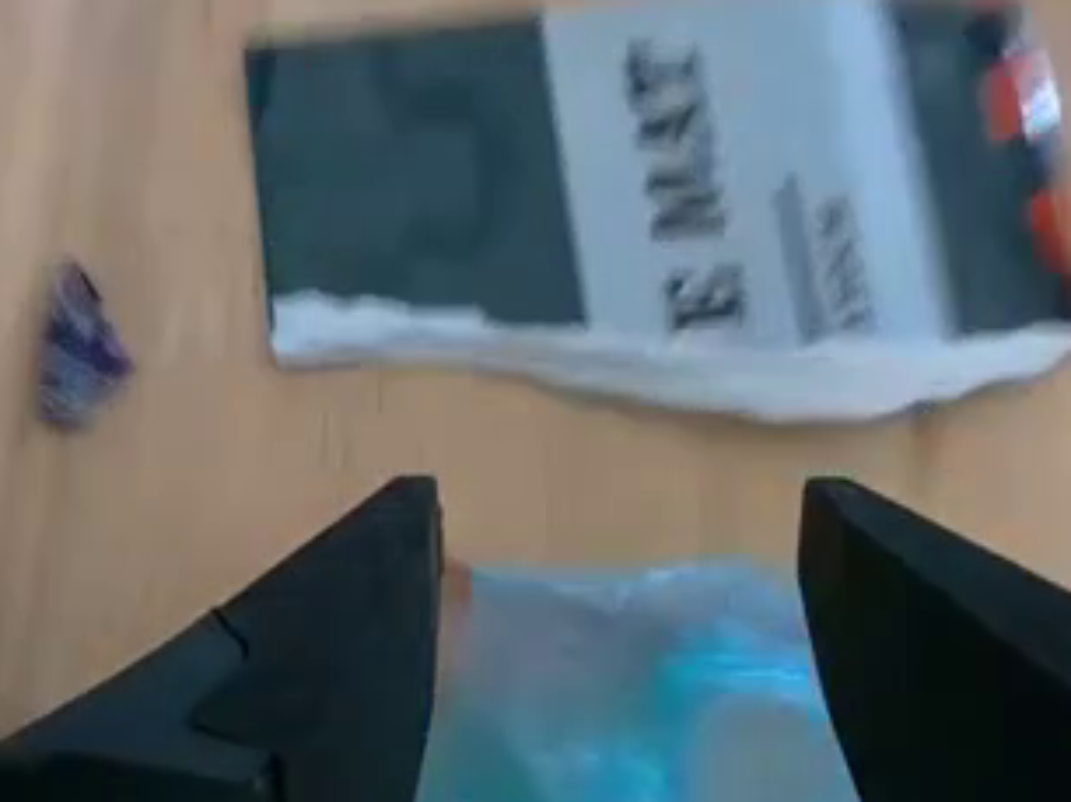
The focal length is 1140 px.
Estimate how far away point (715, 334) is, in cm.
21.9
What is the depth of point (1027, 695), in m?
0.064
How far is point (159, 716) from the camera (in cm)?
6.0
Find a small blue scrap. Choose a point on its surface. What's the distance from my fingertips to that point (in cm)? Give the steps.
Where the fingertips would meet: pixel (586, 525), depth: about 11.0 cm
Small blue scrap: pixel (78, 355), depth: about 19.5 cm
Ahead = object depth - fingertip depth = 19.5 - 11.0 = 8.5 cm
Right of the fingertips: about -8.0 cm
Down from the fingertips: about -1.4 cm
Total distance = sqrt(ahead^2 + right^2 + down^2) = sqrt(8.5^2 + (-8.0)^2 + (-1.4)^2) = 11.8 cm
